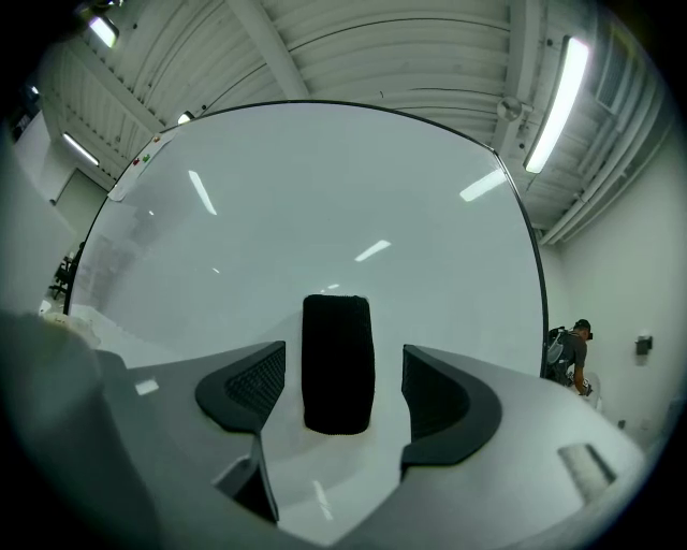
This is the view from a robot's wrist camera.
How much farther from the viewer is the point at <196, 237> than the point at <289, 400>?
A. 7.7 centimeters
B. 3.7 centimeters

B

What's the 3D distance the point at <477, 261> to the whiteboard located at <322, 204>?
A. 9.9 centimeters
B. 19.7 centimeters

B

Out of the whiteboard located at <322, 204> and the point at <389, 142>, which is closer in?
A. the point at <389, 142>
B. the whiteboard located at <322, 204>

B

